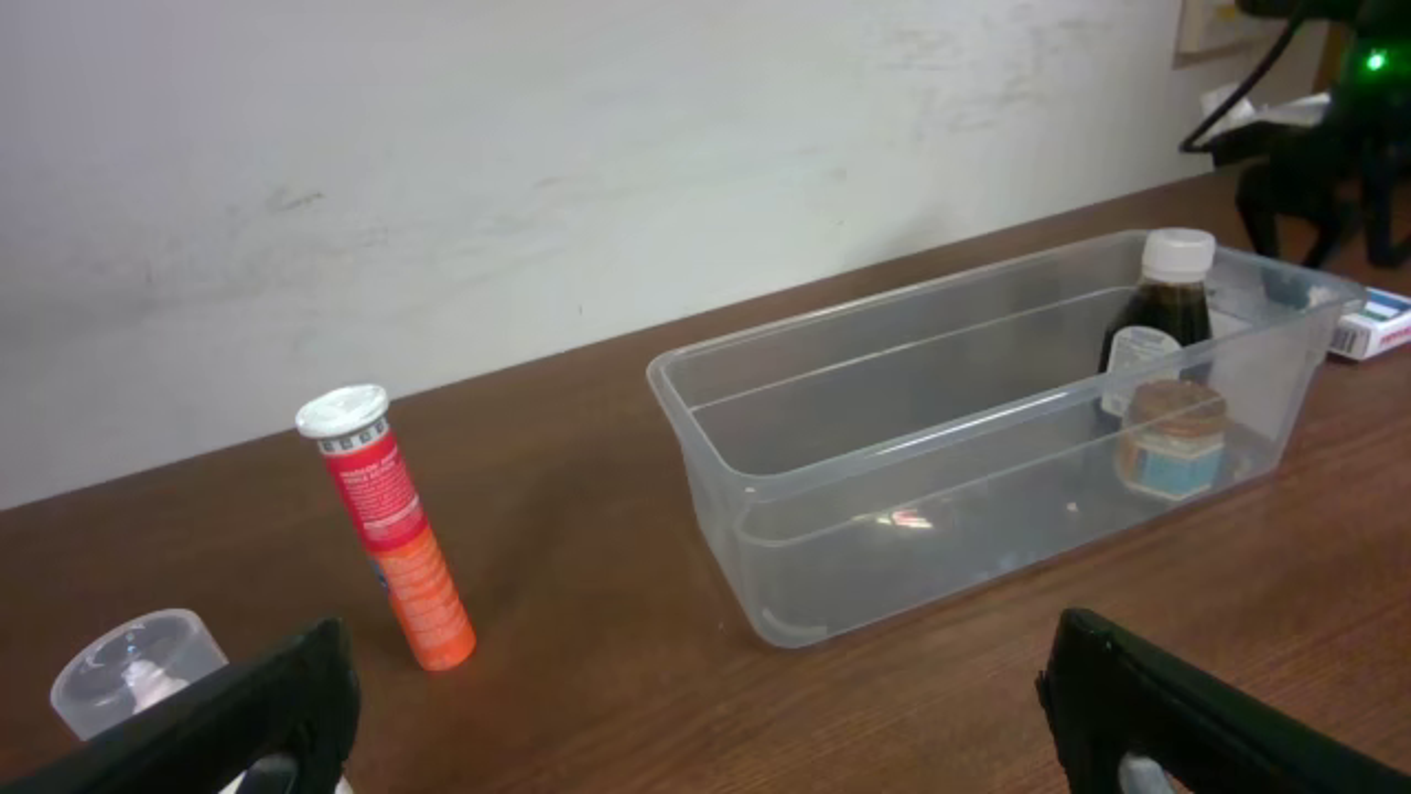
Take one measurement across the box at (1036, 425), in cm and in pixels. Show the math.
True span: about 15.8 cm
Endpoints: (981, 266), (1078, 545)
Span in the image = sqrt((1078 - 981)^2 + (545 - 266)^2) = 295 px
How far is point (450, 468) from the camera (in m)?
0.497
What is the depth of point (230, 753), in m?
0.071
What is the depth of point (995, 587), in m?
0.330
